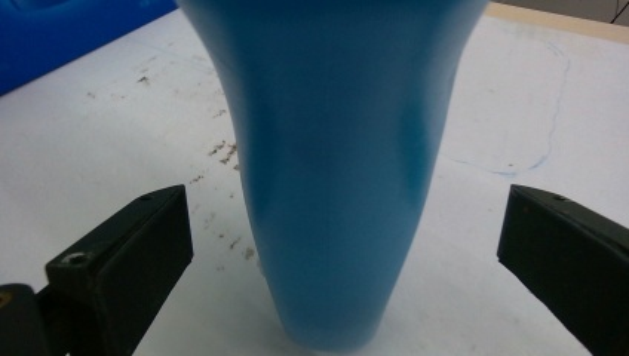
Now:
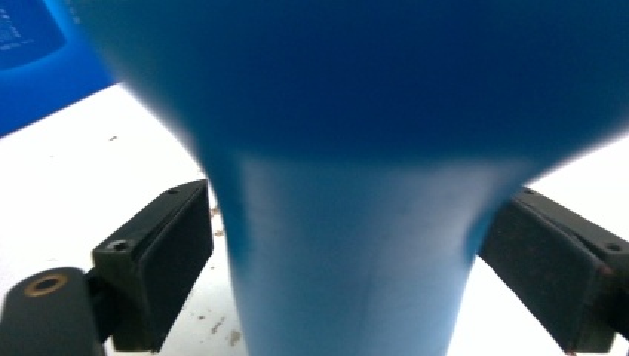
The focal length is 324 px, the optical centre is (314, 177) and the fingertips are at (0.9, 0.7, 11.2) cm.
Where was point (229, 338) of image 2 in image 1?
[244, 254]
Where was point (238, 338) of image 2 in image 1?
[252, 254]
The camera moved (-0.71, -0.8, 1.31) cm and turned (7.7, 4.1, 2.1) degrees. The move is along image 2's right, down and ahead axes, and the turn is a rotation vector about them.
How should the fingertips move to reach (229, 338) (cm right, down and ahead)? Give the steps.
In image 1: (244, 254)
Lens distortion: small
Without the rotation = (244, 254) rotated by (-7.7, -4.1, -2.1) degrees = (220, 307)
Shift in y = 307 - 338 = -31 px
Pixels from centre = 307 - 177 = 130 px
Depth = (focal length · move down - pixels from centre · move ahead) / shift = (324 · (-0.8) - 130 · 1.31) / (-31) = (-259.2 - 170.3) / (-31) = -429.5 / (-31) = 13.9 cm
Right of the camera = (x - centre x) · depth / focal length = (229 - 314) · 13.9 / 324 = -3.6 cm
Down from the camera = (y - centre y) · depth / focal length = (338 - 177) · 13.9 / 324 = 6.9 cm
Offset = (right, down, depth) - fingertips = (-3.6, 6.9, 13.9) - (0.9, 0.7, 11.2) = (-4.5, 6.2, 2.7) cm
Between the fingers? no
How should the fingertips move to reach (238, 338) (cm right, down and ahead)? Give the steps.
In image 1: (252, 254)
Lens distortion: small
Without the rotation = (252, 254) rotated by (-7.7, -4.1, -2.1) degrees = (228, 306)
Shift in y = 306 - 338 = -32 px
Pixels from centre = 306 - 177 = 129 px
Depth = (focal length · move down - pixels from centre · move ahead) / shift = (324 · (-0.8) - 129 · 1.31) / (-32) = (-259.2 - 168.99) / (-32) = -428.19 / (-32) = 13.4 cm
Right of the camera = (x - centre x) · depth / focal length = (238 - 314) · 13.4 / 324 = -3.1 cm
Down from the camera = (y - centre y) · depth / focal length = (338 - 177) · 13.4 / 324 = 6.7 cm
Offset = (right, down, depth) - fingertips = (-3.1, 6.7, 13.4) - (0.9, 0.7, 11.2) = (-4.0, 6.0, 2.2) cm
Between the fingers? no
